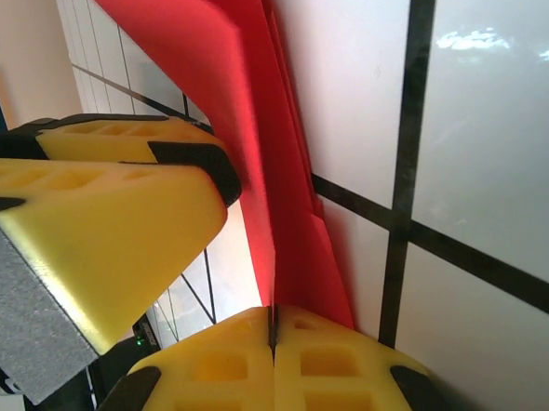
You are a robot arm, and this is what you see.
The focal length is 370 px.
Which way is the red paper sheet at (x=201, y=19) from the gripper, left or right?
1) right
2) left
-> 2)
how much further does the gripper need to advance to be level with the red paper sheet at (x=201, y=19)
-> 0.5 inches.
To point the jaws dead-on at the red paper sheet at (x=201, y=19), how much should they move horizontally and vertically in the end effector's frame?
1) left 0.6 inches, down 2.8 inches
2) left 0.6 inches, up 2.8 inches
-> 2)
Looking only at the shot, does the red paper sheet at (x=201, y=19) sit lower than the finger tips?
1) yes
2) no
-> 2)
